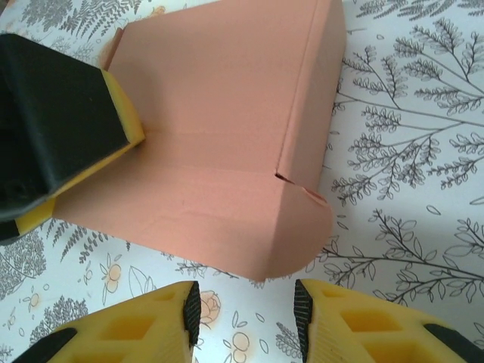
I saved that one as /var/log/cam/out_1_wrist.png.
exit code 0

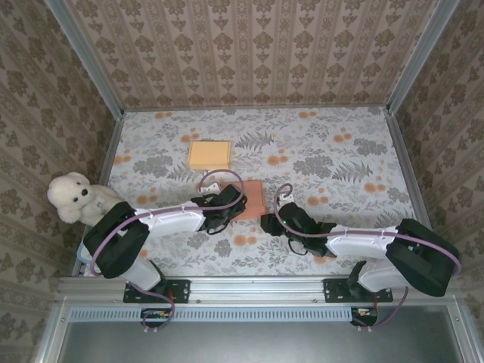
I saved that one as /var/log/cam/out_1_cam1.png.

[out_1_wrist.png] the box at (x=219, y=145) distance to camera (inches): 5.0
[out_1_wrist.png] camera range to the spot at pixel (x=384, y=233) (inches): 5.1
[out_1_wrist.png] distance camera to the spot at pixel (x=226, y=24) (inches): 5.9
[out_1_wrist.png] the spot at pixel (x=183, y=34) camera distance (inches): 6.5
